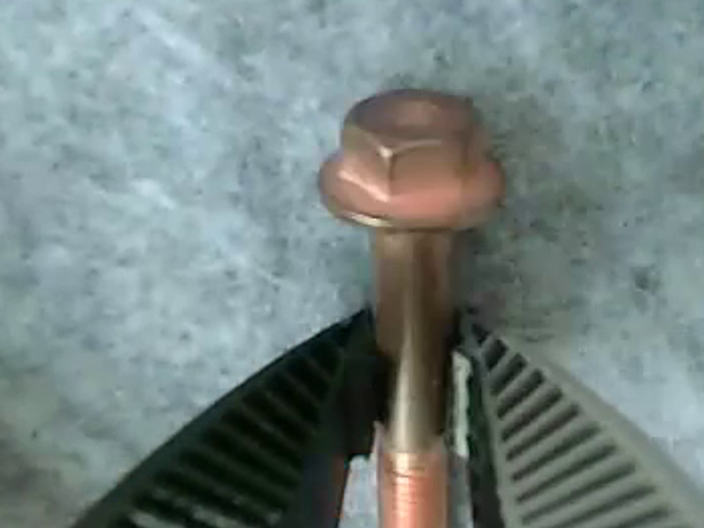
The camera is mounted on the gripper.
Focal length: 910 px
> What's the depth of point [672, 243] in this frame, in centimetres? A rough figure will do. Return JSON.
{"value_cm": 11}
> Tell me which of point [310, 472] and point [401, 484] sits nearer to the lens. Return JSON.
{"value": "point [310, 472]"}
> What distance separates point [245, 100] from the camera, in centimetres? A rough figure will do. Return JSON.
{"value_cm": 11}
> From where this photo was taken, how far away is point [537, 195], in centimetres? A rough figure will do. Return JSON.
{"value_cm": 11}
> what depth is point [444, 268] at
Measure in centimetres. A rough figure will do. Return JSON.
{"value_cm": 11}
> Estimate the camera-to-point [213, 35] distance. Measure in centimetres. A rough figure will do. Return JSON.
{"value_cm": 10}
